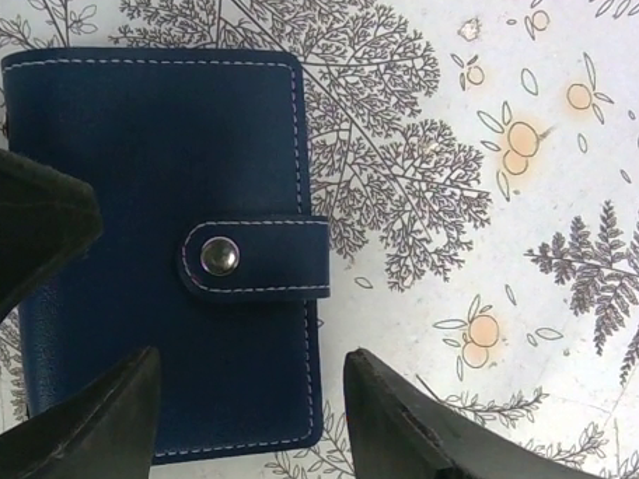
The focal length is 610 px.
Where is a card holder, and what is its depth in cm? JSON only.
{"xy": [164, 226], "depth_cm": 14.9}
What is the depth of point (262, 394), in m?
0.15
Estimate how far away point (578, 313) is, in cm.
18.8
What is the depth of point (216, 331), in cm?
15.1
